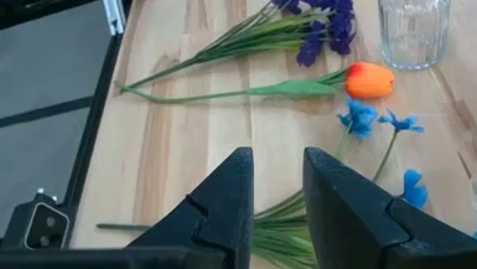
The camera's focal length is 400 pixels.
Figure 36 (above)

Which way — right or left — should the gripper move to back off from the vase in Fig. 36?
left
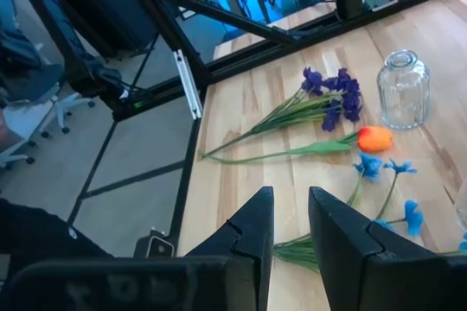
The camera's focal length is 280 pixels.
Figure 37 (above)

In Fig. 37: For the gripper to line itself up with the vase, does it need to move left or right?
right
